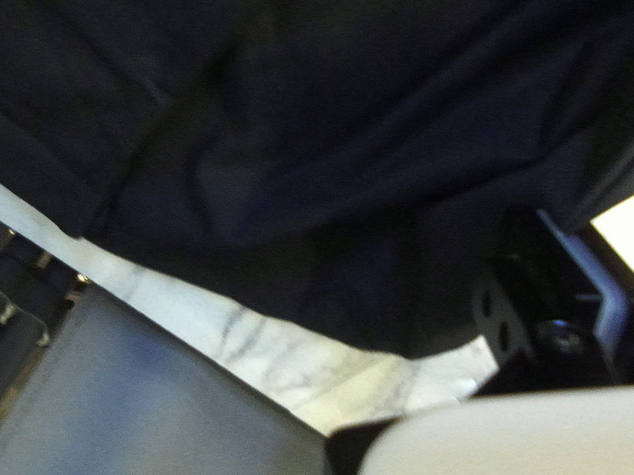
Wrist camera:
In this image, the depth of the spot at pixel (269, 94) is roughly 22.7cm.
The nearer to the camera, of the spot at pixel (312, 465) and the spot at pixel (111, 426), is the spot at pixel (111, 426).
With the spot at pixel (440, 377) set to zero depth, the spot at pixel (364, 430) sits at -22.4cm.
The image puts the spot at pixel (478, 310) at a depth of 15.0cm.
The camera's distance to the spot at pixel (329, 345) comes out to 32.3cm.
